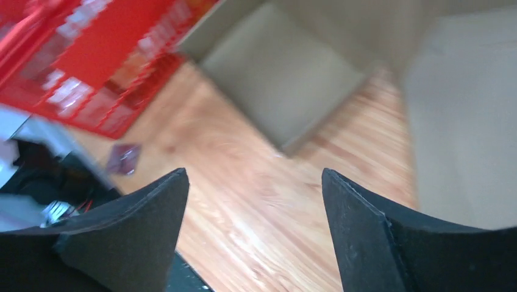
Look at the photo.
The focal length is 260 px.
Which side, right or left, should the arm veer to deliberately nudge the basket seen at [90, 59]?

left

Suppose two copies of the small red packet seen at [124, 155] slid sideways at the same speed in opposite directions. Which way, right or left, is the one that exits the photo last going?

right

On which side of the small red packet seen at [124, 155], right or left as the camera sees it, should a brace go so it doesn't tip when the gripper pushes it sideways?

left

